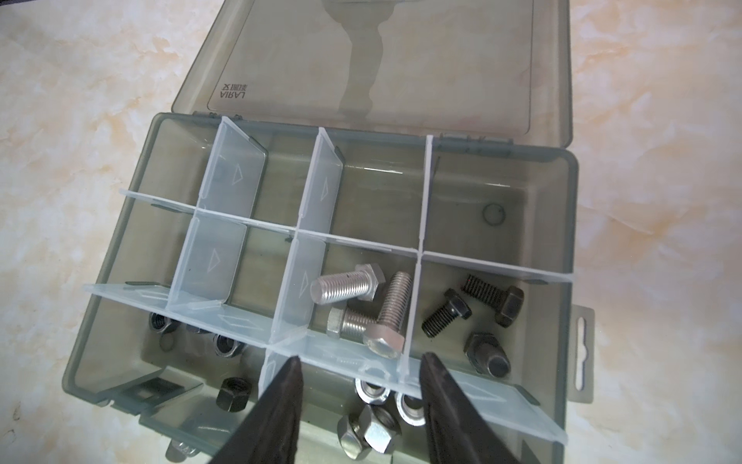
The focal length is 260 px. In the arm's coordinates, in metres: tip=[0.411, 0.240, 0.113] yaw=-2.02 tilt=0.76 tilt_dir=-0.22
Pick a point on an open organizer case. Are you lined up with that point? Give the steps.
Open organizer case: at (116, 256)
Where the gripper would land if lowered vertically: (385, 349)
Offset right in the picture ~ -0.197 m
Offset up in the picture ~ 0.052 m
Picture right, in the arm's axes = (cos(yaw), sin(yaw)) = (cos(-2.02), sin(-2.02)) = (-0.434, -0.901)
Picture up, in the arm's axes = (-sin(yaw), cos(yaw)) = (0.901, -0.434)
Move = offset right * picture right + offset up * picture up = -0.197 * (-0.434, -0.901) + 0.052 * (0.901, -0.434) = (0.132, 0.155) m
New position = tip + move = (0.411, 0.240) + (0.132, 0.155) = (0.543, 0.395) m
Distance to move = sqrt(0.132**2 + 0.155**2) = 0.204 m
Lined up (within 0.02 m)? 0.204 >= 0.02, so no
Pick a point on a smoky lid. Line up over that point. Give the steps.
Smoky lid: at (401, 60)
Where the gripper would land if lowered vertically: (385, 349)
Offset right in the picture ~ 0.014 m
Offset up in the picture ~ 0.213 m
Picture right, in the arm's axes = (cos(yaw), sin(yaw)) = (cos(-2.02), sin(-2.02)) = (-0.434, -0.901)
Picture up, in the arm's axes = (-sin(yaw), cos(yaw)) = (0.901, -0.434)
Move = offset right * picture right + offset up * picture up = 0.014 * (-0.434, -0.901) + 0.213 * (0.901, -0.434) = (0.186, -0.105) m
New position = tip + move = (0.411, 0.240) + (0.186, -0.105) = (0.597, 0.135) m
Distance to move = sqrt(0.186**2 + (-0.105)**2) = 0.214 m
Lined up to begin with (within 0.02 m)? 0.214 >= 0.02, so no
